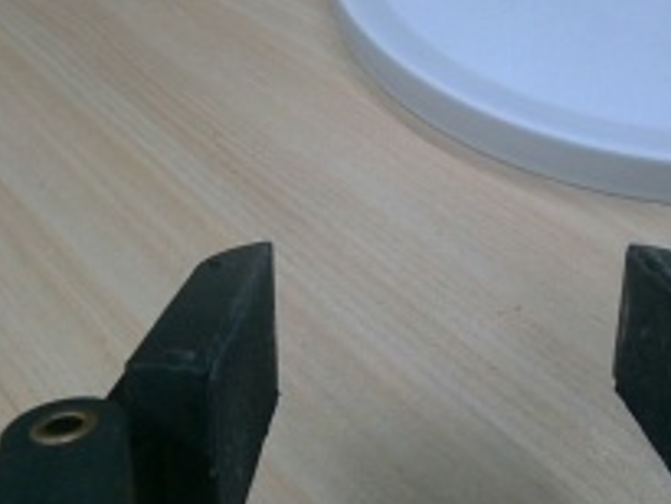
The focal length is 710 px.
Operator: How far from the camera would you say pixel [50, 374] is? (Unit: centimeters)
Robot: 14.9 cm
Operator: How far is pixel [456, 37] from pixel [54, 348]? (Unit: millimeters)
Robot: 122 mm
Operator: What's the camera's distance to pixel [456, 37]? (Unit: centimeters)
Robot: 18.3 cm
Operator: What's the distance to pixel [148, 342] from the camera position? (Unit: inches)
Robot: 2.9 in
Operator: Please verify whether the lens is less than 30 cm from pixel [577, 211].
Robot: Yes
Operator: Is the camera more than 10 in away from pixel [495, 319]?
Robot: No
